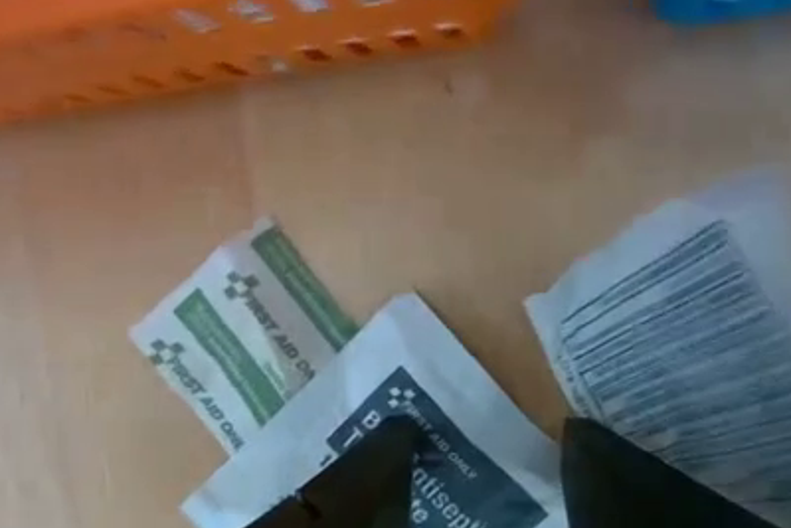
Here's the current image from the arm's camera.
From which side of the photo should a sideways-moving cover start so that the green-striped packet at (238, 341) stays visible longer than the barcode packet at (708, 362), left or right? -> right
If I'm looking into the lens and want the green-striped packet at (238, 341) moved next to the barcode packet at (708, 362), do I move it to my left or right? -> left
